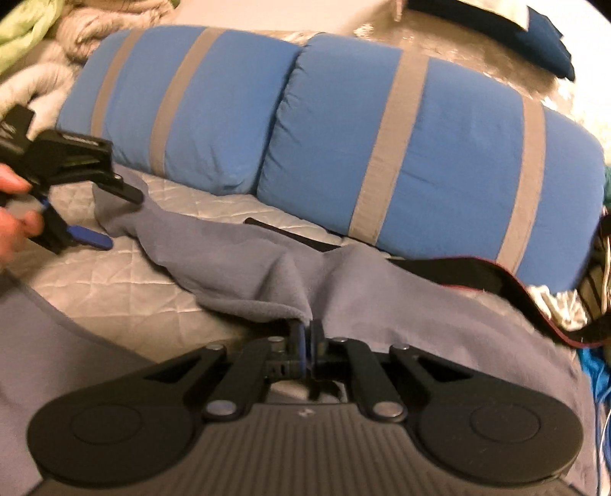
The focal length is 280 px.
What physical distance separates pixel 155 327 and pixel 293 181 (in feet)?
0.933

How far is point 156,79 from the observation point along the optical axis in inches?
16.26

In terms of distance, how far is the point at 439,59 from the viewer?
1.098 ft

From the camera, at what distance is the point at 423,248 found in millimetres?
369

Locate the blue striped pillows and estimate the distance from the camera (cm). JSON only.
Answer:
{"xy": [439, 153], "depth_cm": 33.5}

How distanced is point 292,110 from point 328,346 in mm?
388

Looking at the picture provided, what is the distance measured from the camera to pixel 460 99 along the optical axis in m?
0.316

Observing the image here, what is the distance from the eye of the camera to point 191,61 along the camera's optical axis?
0.403 meters

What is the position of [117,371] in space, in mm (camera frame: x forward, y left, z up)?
(157, 133, -82)

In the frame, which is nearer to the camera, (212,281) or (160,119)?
(212,281)

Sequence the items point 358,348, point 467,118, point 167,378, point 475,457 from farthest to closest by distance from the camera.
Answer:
point 467,118
point 358,348
point 167,378
point 475,457

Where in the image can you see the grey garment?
(244,263)

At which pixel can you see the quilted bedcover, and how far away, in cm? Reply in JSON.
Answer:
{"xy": [115, 282], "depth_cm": 23.8}

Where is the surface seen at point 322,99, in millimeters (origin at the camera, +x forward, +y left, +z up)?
(371, -29, 232)

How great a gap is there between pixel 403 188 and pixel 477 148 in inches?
5.00

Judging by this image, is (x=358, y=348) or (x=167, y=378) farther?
(x=358, y=348)

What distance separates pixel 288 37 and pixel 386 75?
0.282 metres

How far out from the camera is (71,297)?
0.660ft

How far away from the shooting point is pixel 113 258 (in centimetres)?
25.9

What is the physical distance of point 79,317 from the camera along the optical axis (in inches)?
7.54
